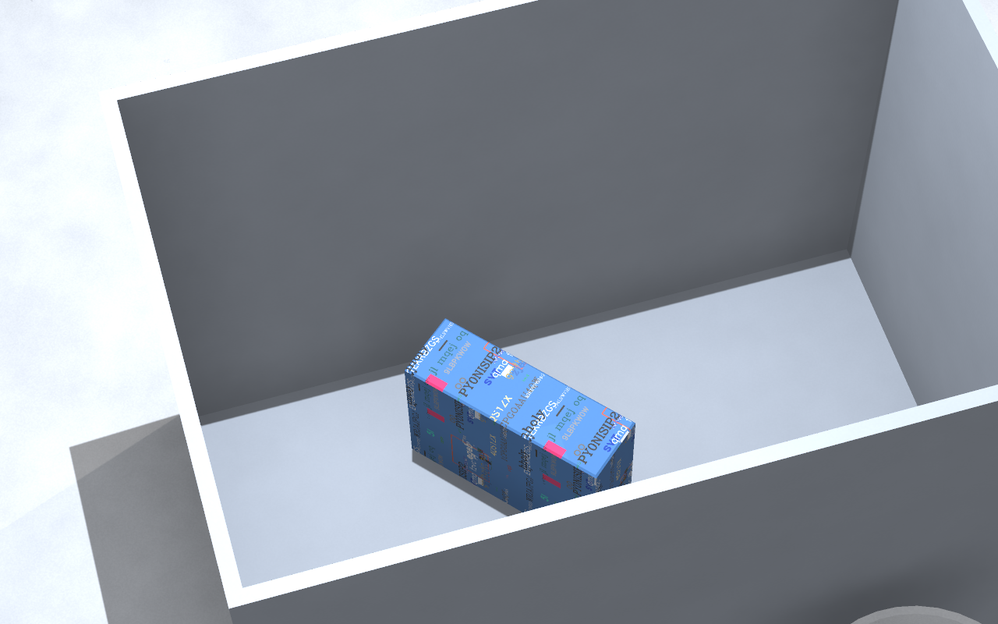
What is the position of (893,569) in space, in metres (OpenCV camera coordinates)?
(0.137, 0.089, 0.803)

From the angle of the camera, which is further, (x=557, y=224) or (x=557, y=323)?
(x=557, y=323)

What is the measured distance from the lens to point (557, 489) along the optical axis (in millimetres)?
903

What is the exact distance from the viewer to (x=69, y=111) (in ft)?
3.46

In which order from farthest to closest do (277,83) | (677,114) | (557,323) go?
(557,323)
(677,114)
(277,83)

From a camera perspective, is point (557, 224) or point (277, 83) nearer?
point (277, 83)

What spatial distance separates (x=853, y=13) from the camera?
2.831 ft

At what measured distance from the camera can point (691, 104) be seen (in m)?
0.88

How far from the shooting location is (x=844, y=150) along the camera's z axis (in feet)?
3.08

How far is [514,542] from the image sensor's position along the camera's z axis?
2.296 feet

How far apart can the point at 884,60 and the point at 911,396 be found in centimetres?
15.3

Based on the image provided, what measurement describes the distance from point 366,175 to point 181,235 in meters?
0.07

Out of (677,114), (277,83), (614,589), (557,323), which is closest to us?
(614,589)

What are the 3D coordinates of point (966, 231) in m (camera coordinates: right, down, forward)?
(0.173, -0.030, 0.854)

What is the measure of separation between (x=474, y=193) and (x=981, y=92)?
19.9 centimetres

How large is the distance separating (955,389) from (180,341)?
0.31 m

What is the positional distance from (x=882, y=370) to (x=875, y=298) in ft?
0.10

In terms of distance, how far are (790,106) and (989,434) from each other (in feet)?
0.69

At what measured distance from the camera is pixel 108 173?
3.401 ft

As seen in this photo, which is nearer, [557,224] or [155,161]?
[155,161]

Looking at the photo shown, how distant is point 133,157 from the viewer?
810 mm

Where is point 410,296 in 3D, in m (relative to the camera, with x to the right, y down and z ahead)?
(-0.036, -0.006, 0.936)

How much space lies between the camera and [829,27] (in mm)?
866
